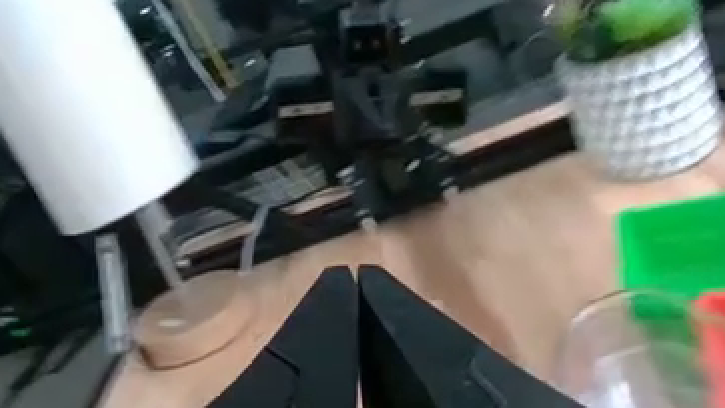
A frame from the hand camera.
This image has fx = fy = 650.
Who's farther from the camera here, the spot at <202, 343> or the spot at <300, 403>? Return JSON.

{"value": "spot at <202, 343>"}

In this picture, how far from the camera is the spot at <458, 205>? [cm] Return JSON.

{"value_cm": 80.7}

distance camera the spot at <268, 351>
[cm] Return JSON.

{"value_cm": 7.3}

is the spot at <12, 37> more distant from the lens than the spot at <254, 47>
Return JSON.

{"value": false}

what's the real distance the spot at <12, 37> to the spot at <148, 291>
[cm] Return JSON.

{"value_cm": 40.2}

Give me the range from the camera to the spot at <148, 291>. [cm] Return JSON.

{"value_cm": 84.6}

